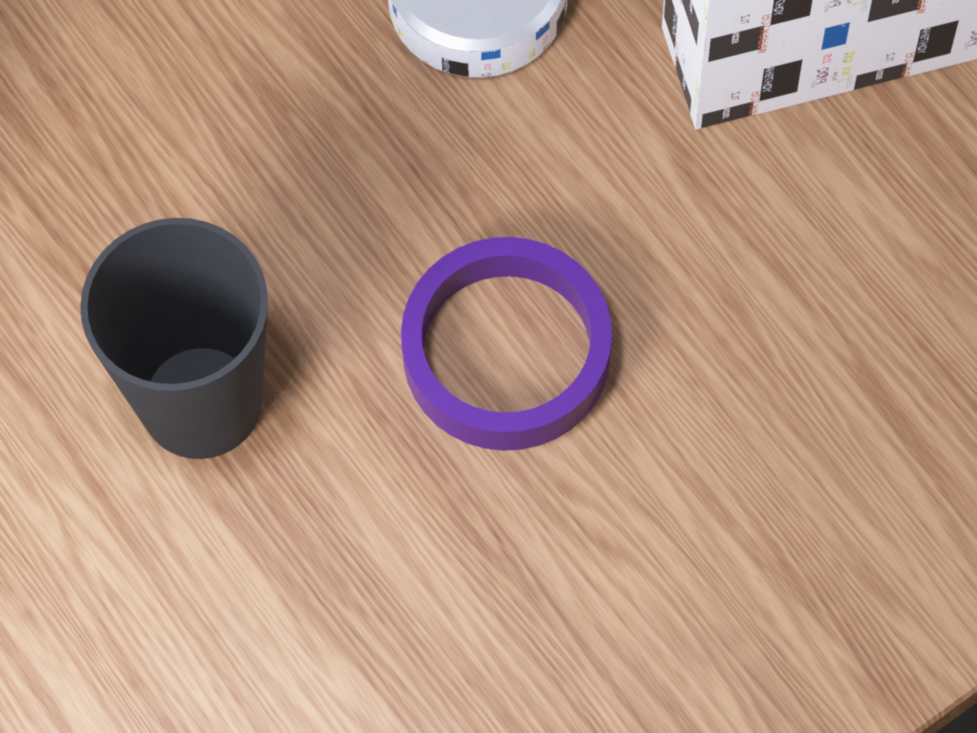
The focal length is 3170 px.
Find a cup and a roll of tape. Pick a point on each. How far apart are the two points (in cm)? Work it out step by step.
Cup: pixel (181, 331), depth ≈ 142.4 cm
Roll of tape: pixel (517, 265), depth ≈ 144.2 cm
Offset in the image plane ≈ 15.4 cm
Depth offset = 144.2 − 142.4 = 1.8 cm
Distance = √(offset in the image plane² + depth offset²) = √(15.4² + 1.8²) = 15.5 cm
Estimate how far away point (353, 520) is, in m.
1.413
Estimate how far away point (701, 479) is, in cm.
141.7
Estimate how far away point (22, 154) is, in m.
1.482
